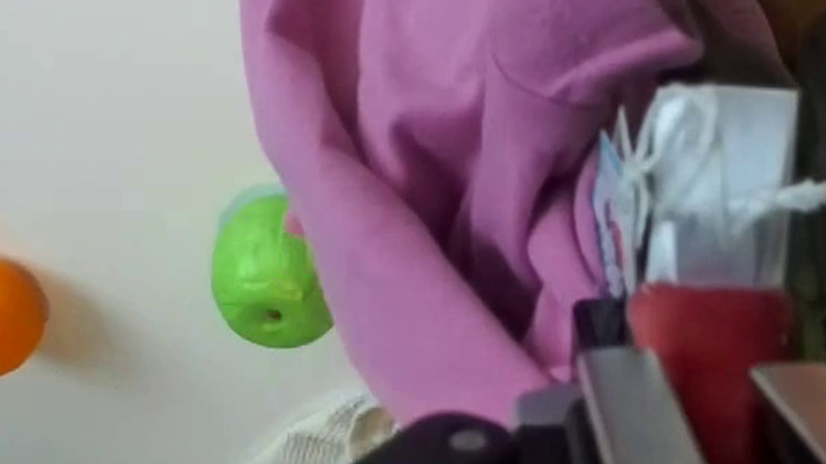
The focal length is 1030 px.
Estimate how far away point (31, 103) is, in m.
0.546
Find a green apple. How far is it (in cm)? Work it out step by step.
Position in the image: (262, 268)
Edges: (236, 201), (285, 347)
Size in pixels = sqrt((285 - 236)^2 + (347 - 201)^2) = 154 px
Actual size: about 8.2 cm
Distance from the camera = focal length * actual size / size in pixels = 1030 * 8.2 / 154 = 54.8 cm
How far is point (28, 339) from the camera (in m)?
0.625
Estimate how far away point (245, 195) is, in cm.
57.7
